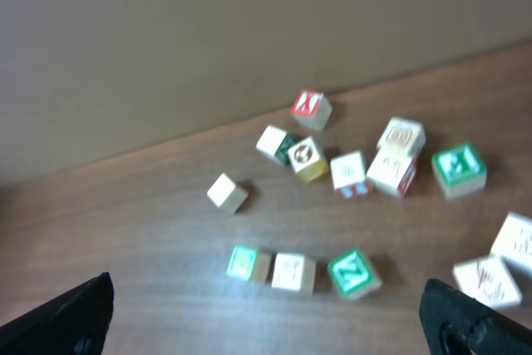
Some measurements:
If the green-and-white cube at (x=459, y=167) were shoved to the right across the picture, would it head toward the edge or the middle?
The edge.

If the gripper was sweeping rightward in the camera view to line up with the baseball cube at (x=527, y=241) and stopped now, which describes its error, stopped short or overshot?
Stopped short.

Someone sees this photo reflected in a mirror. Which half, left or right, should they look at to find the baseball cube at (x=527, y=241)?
Left.

